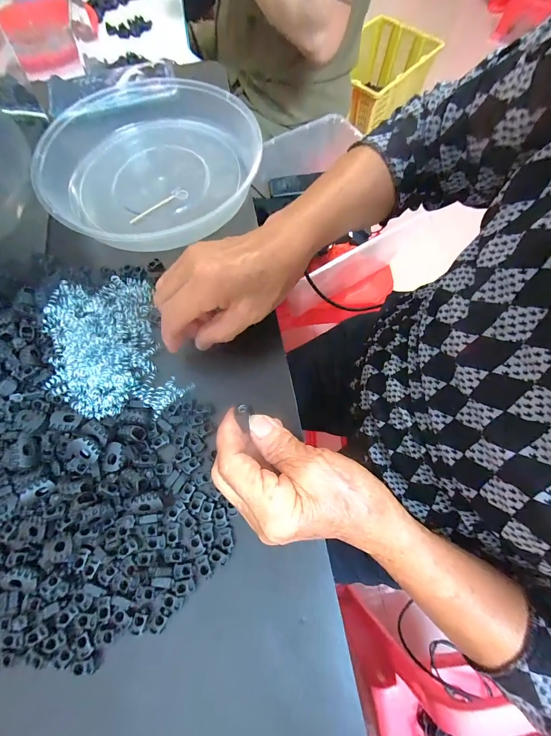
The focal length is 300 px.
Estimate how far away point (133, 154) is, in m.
0.32
